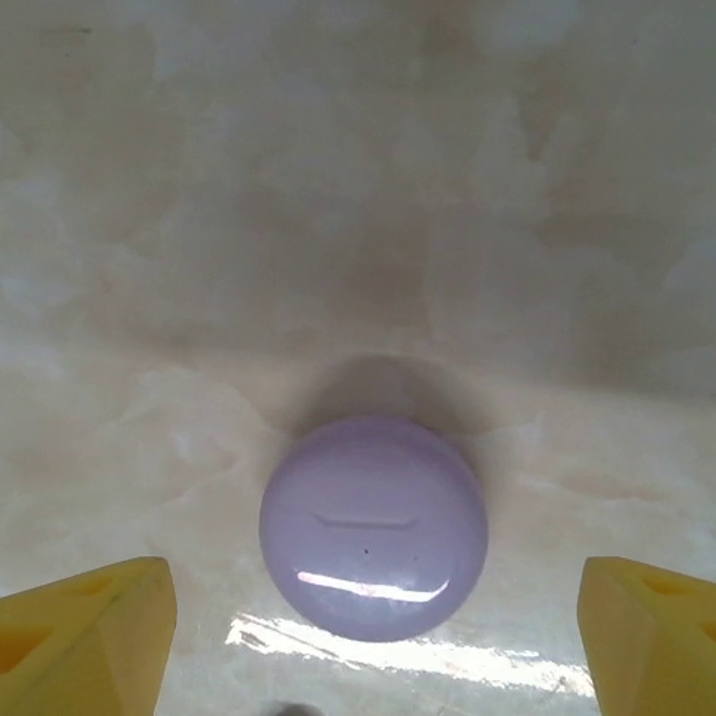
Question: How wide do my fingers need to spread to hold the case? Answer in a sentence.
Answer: The case is roughly 5 cm across.

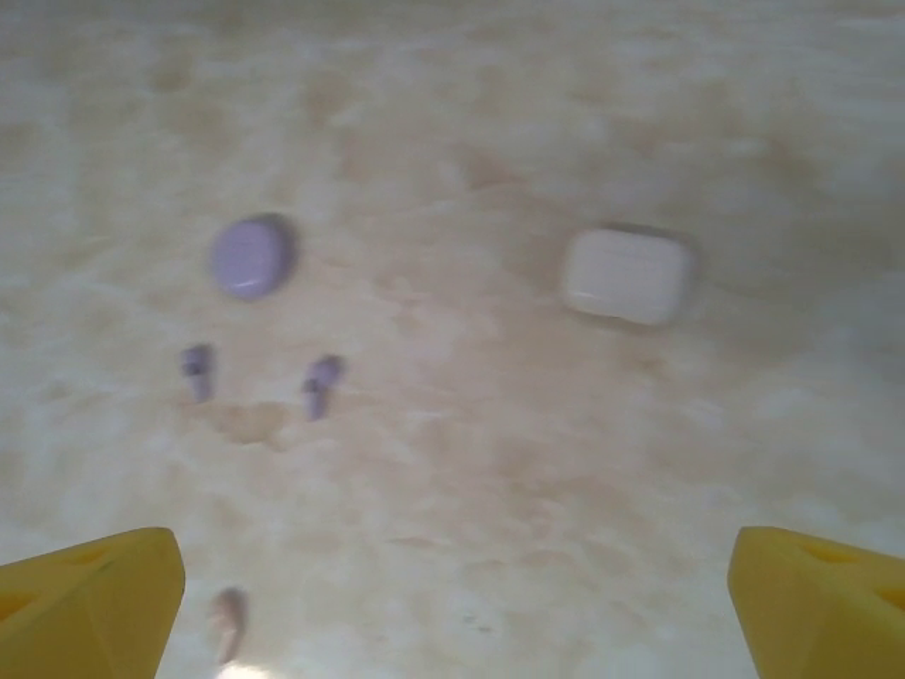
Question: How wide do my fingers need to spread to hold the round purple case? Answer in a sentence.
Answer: The round purple case is roughly 5 cm across.

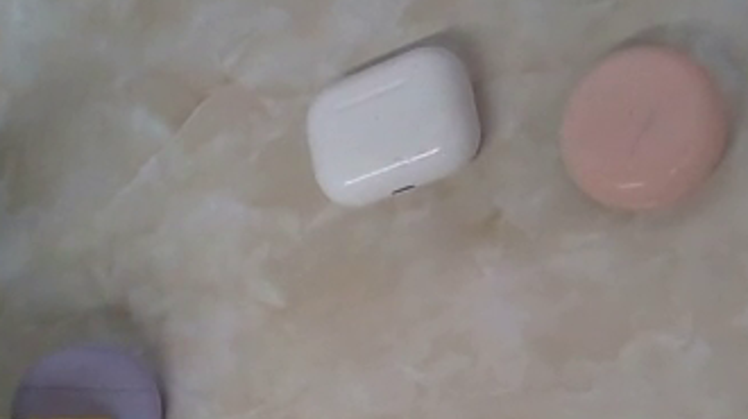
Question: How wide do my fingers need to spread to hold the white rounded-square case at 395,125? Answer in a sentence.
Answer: The white rounded-square case at 395,125 is roughly 6 cm across.

